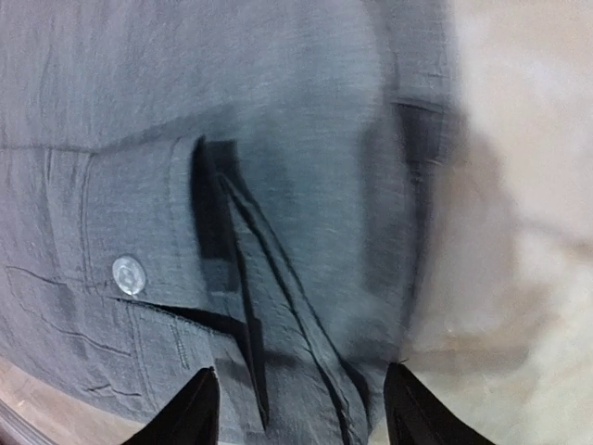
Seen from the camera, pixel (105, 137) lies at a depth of 0.098 metres.
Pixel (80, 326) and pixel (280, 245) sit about 0.113 metres from each other.
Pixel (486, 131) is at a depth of 0.075 metres.
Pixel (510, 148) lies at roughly 0.074 metres from the camera.
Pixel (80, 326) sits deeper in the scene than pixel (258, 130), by 0.035 metres.
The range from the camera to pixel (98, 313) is 0.117 metres.
